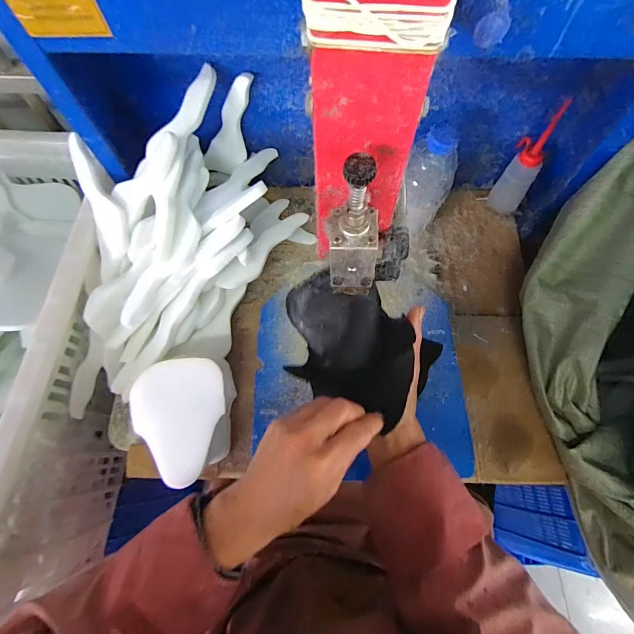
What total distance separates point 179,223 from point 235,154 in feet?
0.56

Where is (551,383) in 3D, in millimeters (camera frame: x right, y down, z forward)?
(303, 86, 469)

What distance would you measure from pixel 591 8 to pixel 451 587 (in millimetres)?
503

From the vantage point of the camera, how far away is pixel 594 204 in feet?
1.49

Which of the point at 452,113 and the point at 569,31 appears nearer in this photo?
the point at 569,31

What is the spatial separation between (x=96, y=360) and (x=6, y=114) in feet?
1.56

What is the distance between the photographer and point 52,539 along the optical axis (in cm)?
55.2

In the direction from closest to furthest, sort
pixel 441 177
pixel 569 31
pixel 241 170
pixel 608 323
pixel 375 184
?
pixel 375 184 < pixel 569 31 < pixel 608 323 < pixel 441 177 < pixel 241 170

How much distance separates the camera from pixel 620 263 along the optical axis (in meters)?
0.43

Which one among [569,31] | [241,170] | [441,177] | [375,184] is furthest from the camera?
[241,170]

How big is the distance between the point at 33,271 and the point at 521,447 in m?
0.75

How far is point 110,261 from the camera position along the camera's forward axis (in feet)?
1.70

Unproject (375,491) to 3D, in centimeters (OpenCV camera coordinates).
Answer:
(5.7, 17.2, 35.7)

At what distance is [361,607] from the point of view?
0.39m

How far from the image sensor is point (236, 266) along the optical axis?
54.3cm

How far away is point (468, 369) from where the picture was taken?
531 millimetres

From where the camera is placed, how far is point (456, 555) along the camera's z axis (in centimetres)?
31.2

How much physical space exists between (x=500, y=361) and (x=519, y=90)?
1.227 ft

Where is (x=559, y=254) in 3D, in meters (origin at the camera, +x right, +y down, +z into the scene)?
(0.318, -0.082, 0.477)

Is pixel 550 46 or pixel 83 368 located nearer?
pixel 550 46

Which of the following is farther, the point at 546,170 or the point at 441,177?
the point at 546,170

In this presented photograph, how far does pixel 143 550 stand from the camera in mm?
303

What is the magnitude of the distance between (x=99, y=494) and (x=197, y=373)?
1.467 ft
